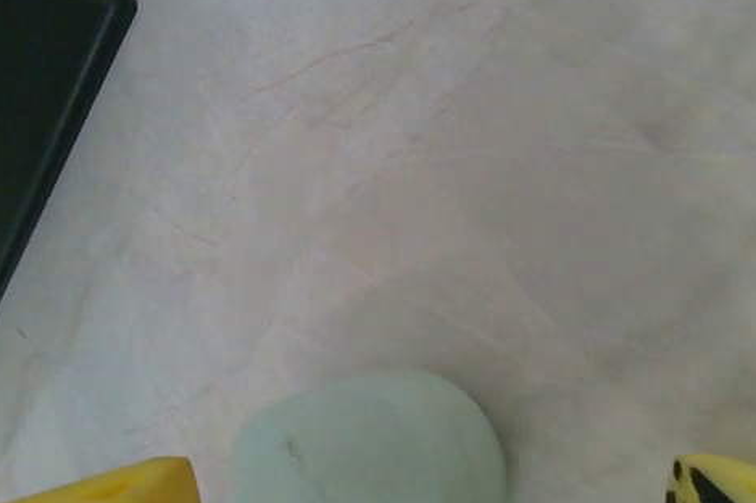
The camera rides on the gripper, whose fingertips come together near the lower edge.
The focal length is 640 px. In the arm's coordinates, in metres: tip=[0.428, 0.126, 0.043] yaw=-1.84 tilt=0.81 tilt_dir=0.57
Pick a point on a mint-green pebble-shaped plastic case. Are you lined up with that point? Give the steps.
Mint-green pebble-shaped plastic case: at (368, 487)
Spot straight below the gripper: (474, 470)
Offset right in the picture ≈ -0.016 m
Offset up in the picture ≈ -0.005 m
Picture right, in the arm's axes = (cos(yaw), sin(yaw)) = (cos(-1.84), sin(-1.84)) = (-0.266, -0.964)
Picture up, in the arm's axes = (-sin(yaw), cos(yaw)) = (0.964, -0.266)
Move = offset right * picture right + offset up * picture up = -0.016 * (-0.266, -0.964) + (-0.005) * (0.964, -0.266) = (-0.001, 0.017) m
Goal = tip + move = (0.428, 0.126) + (-0.001, 0.017) = (0.427, 0.143) m
Distance to move = sqrt((-0.001)^2 + 0.017^2) = 0.017 m
Lined up (within 0.02 m)? 0.017 < 0.02, so yes
